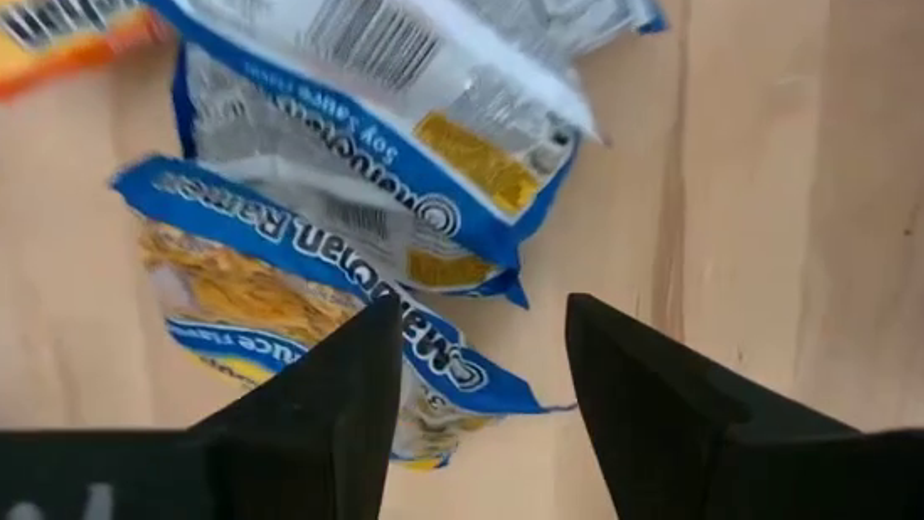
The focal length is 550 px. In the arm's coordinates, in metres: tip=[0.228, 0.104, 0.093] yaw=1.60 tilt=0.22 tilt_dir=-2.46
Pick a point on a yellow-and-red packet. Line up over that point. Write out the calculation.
Yellow-and-red packet: pixel (51, 12)
Going straight down, the gripper lands at: (503, 245)
Gap right in the image ~ -0.151 m
Gap up in the image ~ 0.072 m
Image right, in the arm's axes = (cos(yaw), sin(yaw)) = (cos(1.60), sin(1.60)) = (-0.029, 1.000)
Image up, in the arm's axes = (-sin(yaw), cos(yaw)) = (-1.000, -0.029)
Move = gap right * image right + gap up * image up = -0.151 * (-0.029, 1.000) + 0.072 * (-1.000, -0.029) = (-0.068, -0.153) m
Goal = tip + move = (0.228, 0.104) + (-0.068, -0.153) = (0.160, -0.049) m
Length of the move = sqrt((-0.068)**2 + (-0.153)**2) = 0.167 m
Lined up before moving (within 0.02 m)? 0.167 >= 0.02, so no
